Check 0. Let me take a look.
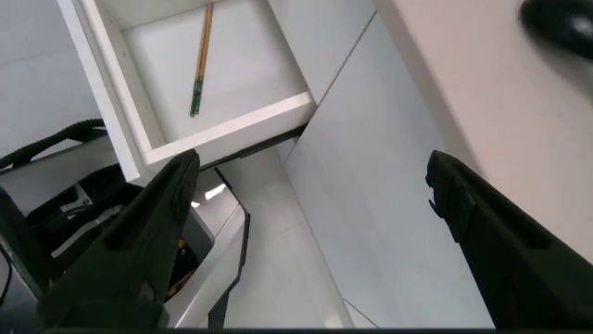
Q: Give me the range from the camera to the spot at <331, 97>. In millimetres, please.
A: 364
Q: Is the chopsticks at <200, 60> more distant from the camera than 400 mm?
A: yep
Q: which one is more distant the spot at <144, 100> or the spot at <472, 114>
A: spot at <144, 100>
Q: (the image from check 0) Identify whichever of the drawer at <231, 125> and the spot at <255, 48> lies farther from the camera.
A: spot at <255, 48>
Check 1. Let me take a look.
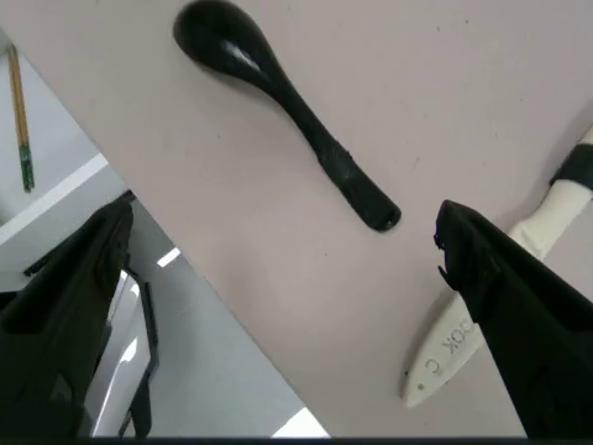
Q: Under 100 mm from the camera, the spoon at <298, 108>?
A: nope
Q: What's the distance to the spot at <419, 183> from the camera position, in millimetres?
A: 241
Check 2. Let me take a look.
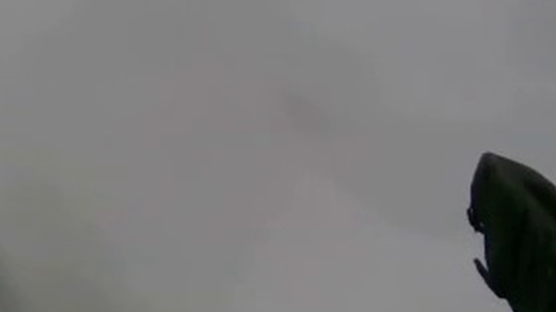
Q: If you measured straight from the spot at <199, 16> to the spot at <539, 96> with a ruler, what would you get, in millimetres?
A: 119
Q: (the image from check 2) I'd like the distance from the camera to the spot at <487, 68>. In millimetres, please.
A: 222
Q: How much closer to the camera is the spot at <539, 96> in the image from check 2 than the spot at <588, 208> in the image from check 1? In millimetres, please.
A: 34
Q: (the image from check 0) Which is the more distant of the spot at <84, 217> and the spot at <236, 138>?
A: spot at <84, 217>
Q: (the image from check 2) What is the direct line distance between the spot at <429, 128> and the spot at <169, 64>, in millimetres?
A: 102
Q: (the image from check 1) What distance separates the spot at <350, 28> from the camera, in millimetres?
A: 243
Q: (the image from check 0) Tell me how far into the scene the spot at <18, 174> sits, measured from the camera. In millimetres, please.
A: 606
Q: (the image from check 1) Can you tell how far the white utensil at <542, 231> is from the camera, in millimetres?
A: 241
